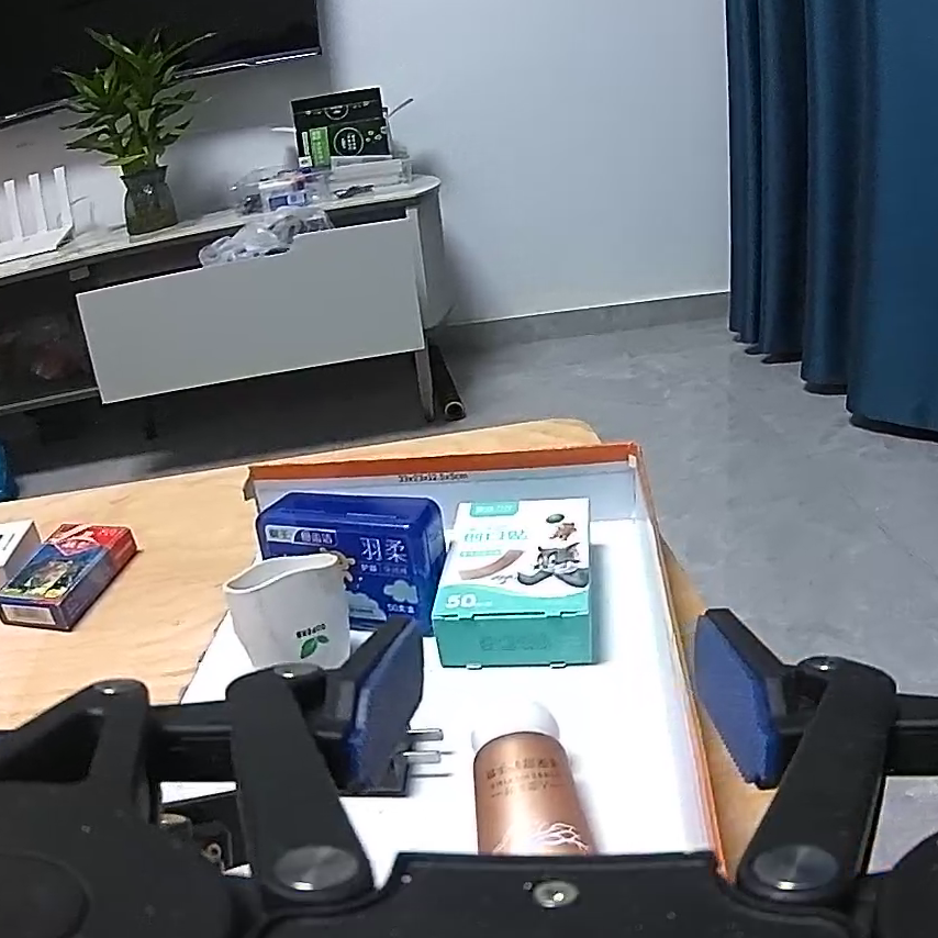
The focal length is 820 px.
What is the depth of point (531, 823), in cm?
23.8
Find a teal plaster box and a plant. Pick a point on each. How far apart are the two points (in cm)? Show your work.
Teal plaster box: pixel (518, 599), depth: about 33.1 cm
Plant: pixel (140, 137), depth: about 128.5 cm
Offset across the image: about 97.1 cm
Depth offset = 128.5 - 33.1 = 95.4 cm
Total distance = sqrt(offset across the image^2 + depth offset^2) = sqrt(97.1^2 + 95.4^2) = 136.1 cm
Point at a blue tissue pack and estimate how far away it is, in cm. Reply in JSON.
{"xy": [354, 544], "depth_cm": 36.6}
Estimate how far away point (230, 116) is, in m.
1.51
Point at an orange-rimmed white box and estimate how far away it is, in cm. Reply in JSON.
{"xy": [640, 690], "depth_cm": 32.0}
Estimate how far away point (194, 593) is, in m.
0.40
